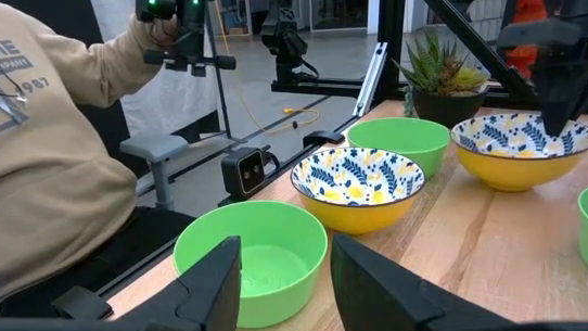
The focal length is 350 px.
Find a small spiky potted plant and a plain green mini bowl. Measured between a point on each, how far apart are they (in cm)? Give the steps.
Small spiky potted plant: pixel (448, 84), depth ≈ 48.3 cm
Plain green mini bowl: pixel (586, 202), depth ≈ 27.1 cm
Offset across the image ≈ 15.7 cm
Depth offset = 48.3 - 27.1 = 21.2 cm
Straight-line distance = √(offset across the image² + depth offset²) = √(15.7² + 21.2²) = 26.4 cm
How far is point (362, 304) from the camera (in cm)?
8.0
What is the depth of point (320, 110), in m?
2.804
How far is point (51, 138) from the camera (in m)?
0.491
